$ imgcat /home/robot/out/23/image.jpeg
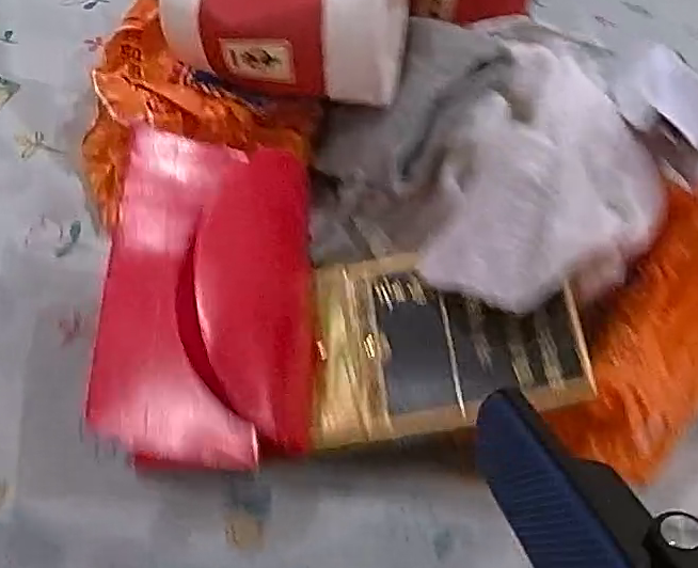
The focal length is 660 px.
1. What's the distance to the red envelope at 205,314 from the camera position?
16.0cm
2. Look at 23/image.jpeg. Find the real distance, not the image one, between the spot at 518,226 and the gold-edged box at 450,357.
4.2cm
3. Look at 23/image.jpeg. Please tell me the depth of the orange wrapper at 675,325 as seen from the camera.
21.9cm
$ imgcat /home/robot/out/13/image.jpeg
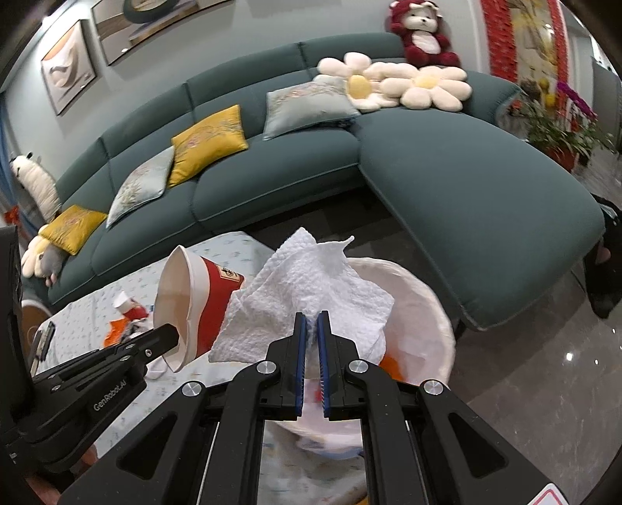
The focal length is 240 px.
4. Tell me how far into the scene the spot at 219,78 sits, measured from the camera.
102.9cm
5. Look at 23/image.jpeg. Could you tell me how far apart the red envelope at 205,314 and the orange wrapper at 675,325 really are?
16.7cm
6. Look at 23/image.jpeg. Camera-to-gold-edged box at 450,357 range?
19.1cm
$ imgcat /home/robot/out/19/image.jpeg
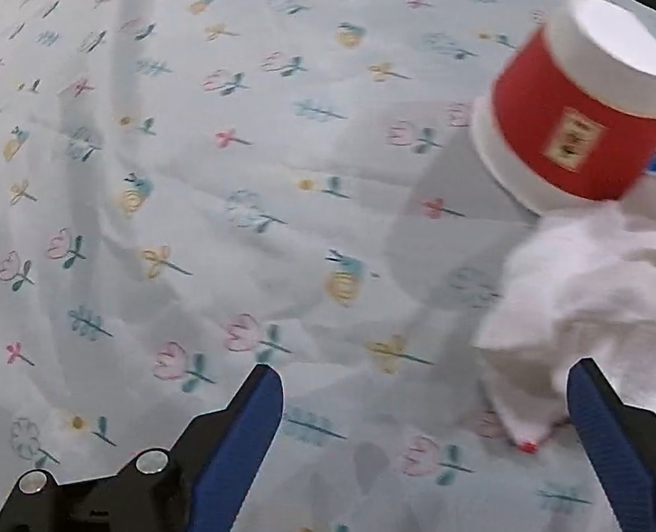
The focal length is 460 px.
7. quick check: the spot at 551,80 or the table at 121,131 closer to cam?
The spot at 551,80
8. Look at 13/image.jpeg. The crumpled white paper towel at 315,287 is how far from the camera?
13.7cm
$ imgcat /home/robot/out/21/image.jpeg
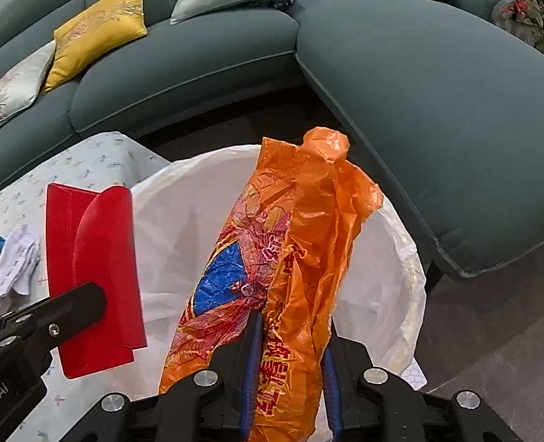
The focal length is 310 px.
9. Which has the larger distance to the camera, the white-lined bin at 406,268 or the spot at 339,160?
The white-lined bin at 406,268
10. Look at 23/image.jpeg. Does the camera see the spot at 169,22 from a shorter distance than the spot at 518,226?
Nope
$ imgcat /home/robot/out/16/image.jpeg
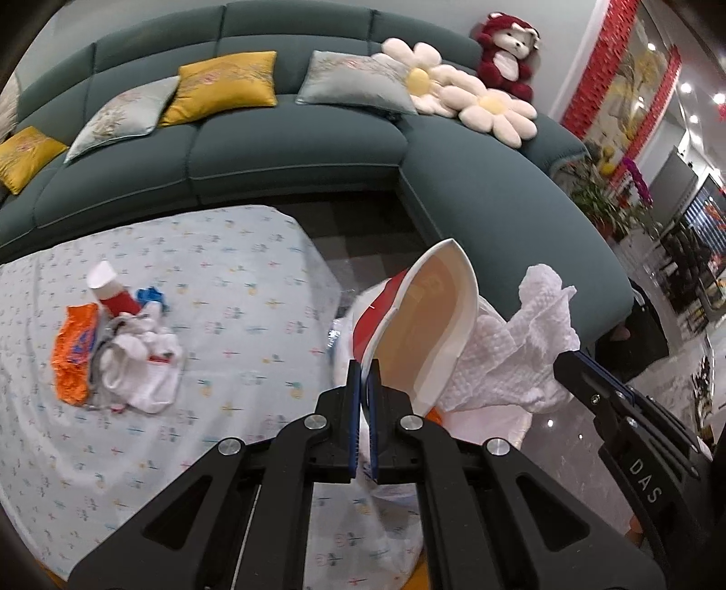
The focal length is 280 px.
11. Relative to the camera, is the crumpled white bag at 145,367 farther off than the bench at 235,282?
Nope
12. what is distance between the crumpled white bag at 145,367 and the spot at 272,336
15.0cm
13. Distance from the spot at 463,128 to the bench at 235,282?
111.7cm
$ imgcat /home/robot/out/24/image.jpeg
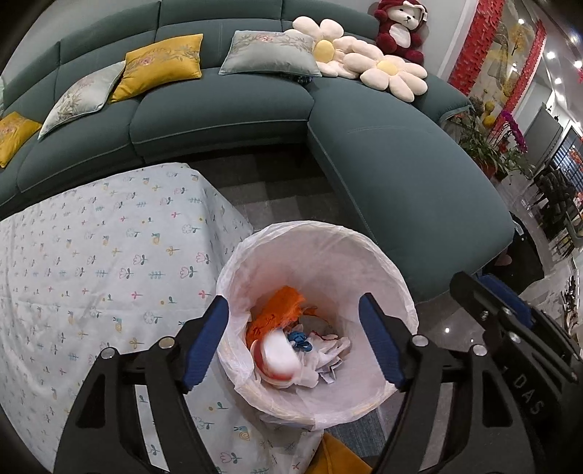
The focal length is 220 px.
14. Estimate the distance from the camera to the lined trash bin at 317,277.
39.1cm
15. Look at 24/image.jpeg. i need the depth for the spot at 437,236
45.4cm
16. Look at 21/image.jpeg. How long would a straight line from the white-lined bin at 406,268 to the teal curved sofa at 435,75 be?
44.4cm
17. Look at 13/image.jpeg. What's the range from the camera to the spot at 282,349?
9.2cm
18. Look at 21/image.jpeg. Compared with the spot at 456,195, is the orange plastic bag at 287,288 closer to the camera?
Yep
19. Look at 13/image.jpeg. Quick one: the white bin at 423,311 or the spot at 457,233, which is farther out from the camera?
The spot at 457,233
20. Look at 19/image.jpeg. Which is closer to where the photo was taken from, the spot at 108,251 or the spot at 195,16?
The spot at 108,251
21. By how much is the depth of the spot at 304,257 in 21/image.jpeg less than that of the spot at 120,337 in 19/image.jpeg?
5.9cm
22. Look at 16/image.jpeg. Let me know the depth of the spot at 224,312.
30.1cm
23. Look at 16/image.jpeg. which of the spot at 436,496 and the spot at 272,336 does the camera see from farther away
The spot at 272,336
